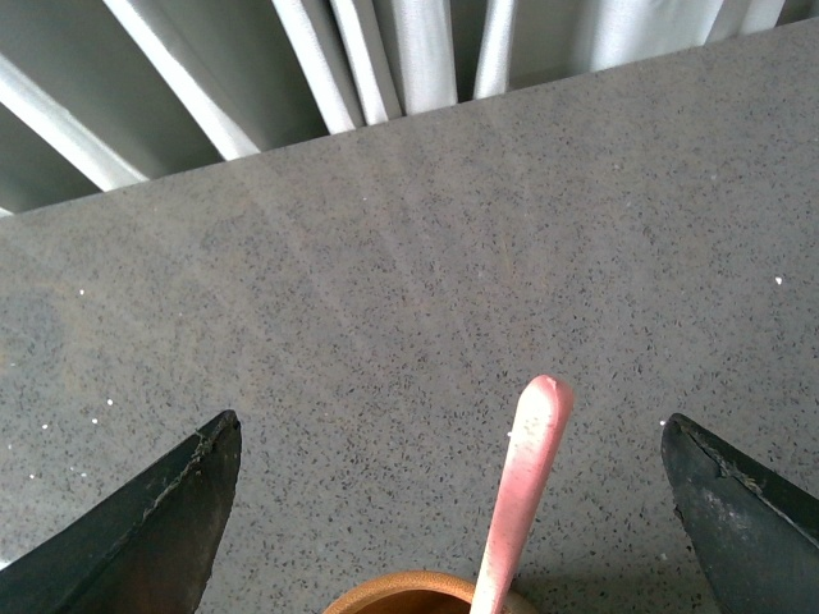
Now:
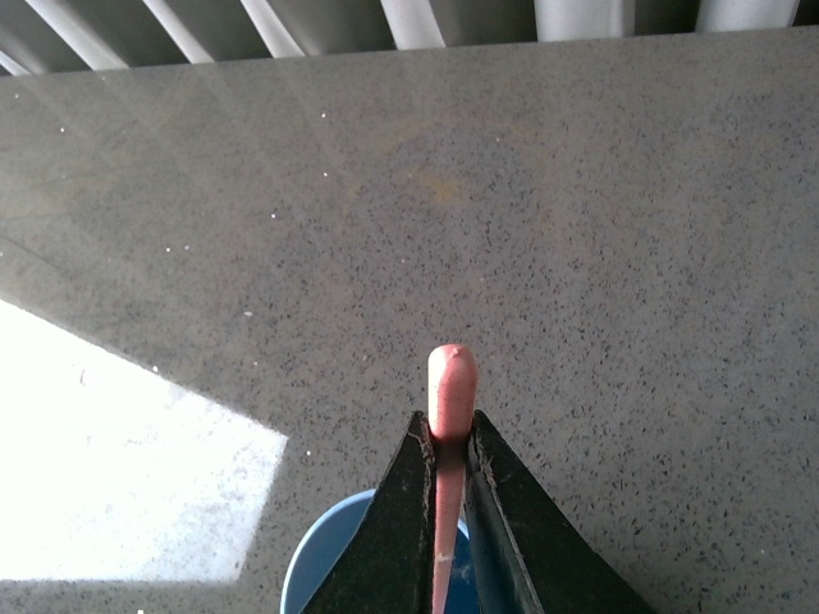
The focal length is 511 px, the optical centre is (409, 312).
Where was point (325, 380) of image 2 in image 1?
out of view
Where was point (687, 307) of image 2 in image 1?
[163, 427]
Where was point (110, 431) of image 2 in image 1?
out of view
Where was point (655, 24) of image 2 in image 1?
[178, 162]
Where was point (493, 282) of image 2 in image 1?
[18, 446]
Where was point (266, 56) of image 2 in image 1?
out of view
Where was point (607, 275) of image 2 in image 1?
[108, 414]
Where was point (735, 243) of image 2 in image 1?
[203, 357]
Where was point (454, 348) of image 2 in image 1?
moved
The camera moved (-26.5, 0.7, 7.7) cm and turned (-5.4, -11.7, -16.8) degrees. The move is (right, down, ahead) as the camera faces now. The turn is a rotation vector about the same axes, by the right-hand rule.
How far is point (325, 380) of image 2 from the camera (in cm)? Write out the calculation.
In image 1: out of view, so can't triangulate
Depth ≈ 33.4 cm
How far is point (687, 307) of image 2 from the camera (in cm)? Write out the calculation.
In image 1: (163, 427)
Lens distortion: small
With the camera's turn undone = (163, 427) rotated by (5.4, 11.7, 16.8) degrees = (269, 316)
Parallax in x = 269 - 687 = -418 px
Pixels from centre = 269 - 409 = -140 px
Depth = (focal length × move right - pixels from centre × move ahead) / parallax = (511 × (-26.5) - (-140) × 7.7) / (-418) = (-13541.5 - (-1078)) / (-418) = -12463.5 / (-418) = 29.8 cm
